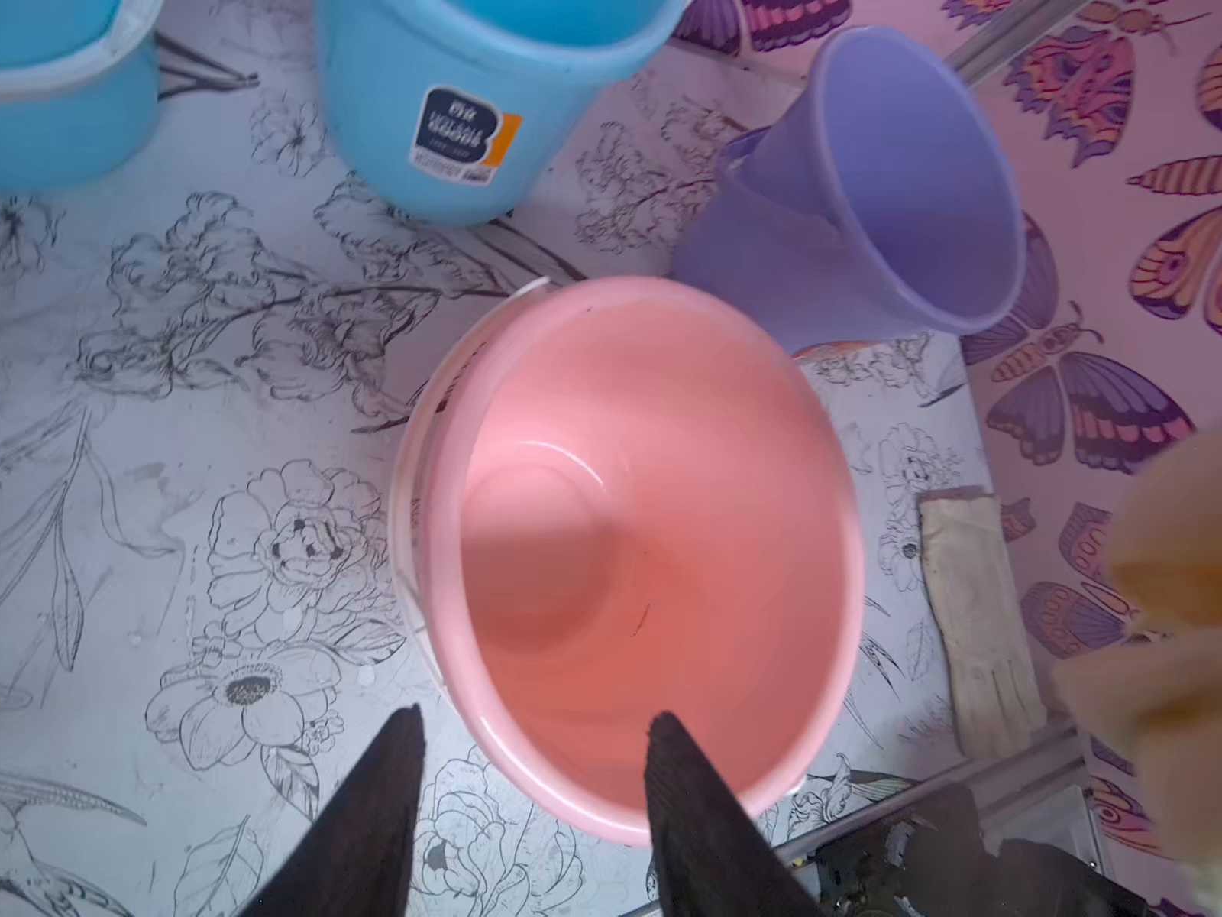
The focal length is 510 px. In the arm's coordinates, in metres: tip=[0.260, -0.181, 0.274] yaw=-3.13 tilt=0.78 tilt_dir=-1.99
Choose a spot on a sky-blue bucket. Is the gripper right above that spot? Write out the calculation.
Sky-blue bucket: at (463, 87)
Where the gripper would land: (441, 668)
Error right in the picture ≈ 0.006 m
Error up in the picture ≈ 0.240 m
Picture right, in the arm's axes = (cos(yaw), sin(yaw)) = (cos(-3.13), sin(-3.13)) = (-1.000, -0.012)
Picture up, in the arm's axes = (-sin(yaw), cos(yaw)) = (0.012, -1.000)
Move = error right × picture right + error up × picture up = 0.006 × (-1.000, -0.012) + 0.240 × (0.012, -1.000) = (-0.003, -0.240) m
New position = tip + move = (0.260, -0.181) + (-0.003, -0.240) = (0.257, -0.421) m
Length of the move = √((-0.003)² + (-0.240)²) = 0.240 m
Lined up (within 0.02 m)? 0.240 ≥ 0.02, so no
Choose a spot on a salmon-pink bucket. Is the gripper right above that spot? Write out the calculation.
Salmon-pink bucket: at (626, 549)
Where the gripper would land: (441, 668)
Error right in the picture ≈ 0.162 m
Error up in the picture ≈ 0.045 m
Picture right, in the arm's axes = (cos(yaw), sin(yaw)) = (cos(-3.13), sin(-3.13)) = (-1.000, -0.012)
Picture up, in the arm's axes = (-sin(yaw), cos(yaw)) = (0.012, -1.000)
Move = error right × picture right + error up × picture up = 0.162 × (-1.000, -0.012) + 0.045 × (0.012, -1.000) = (-0.161, -0.047) m
New position = tip + move = (0.260, -0.181) + (-0.161, -0.047) = (0.099, -0.228) m
Length of the move = √((-0.161)² + (-0.047)²) = 0.168 m
Lined up (within 0.02 m)? 0.168 ≥ 0.02, so no
